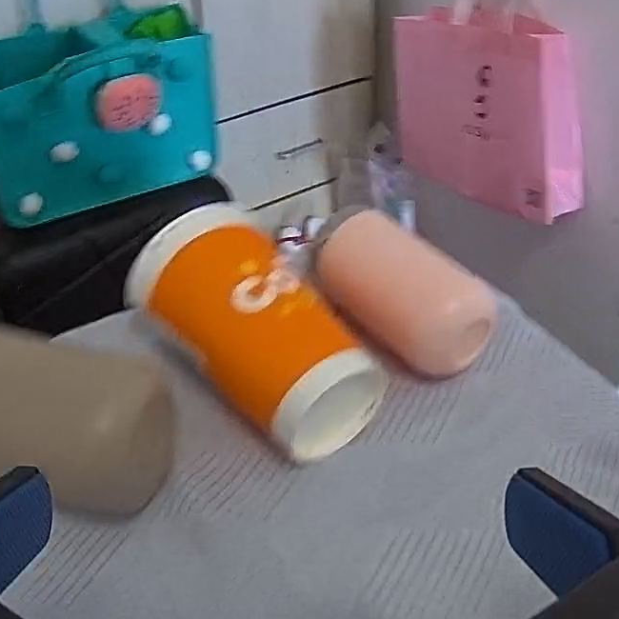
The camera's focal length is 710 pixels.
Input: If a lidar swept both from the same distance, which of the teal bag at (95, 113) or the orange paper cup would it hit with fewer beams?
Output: the orange paper cup
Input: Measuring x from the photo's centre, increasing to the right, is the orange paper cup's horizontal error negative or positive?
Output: negative
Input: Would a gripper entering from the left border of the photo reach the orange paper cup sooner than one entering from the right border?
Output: yes
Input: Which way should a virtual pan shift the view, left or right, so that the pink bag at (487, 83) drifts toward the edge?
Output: left
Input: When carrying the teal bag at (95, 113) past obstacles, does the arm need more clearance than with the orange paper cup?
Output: yes
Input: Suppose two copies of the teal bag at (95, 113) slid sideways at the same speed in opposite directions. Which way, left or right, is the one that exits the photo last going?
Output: right
